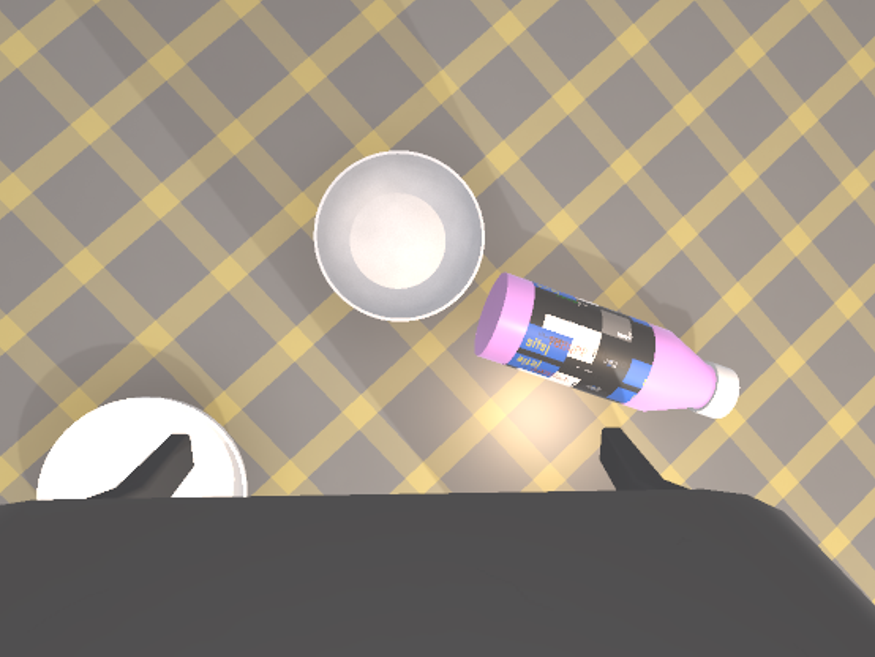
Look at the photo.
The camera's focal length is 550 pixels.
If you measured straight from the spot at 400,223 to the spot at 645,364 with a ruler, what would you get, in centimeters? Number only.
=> 15
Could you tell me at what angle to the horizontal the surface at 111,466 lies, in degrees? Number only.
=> 0
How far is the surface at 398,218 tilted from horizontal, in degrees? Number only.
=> 0
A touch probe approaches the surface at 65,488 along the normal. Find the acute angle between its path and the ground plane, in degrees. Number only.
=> 36
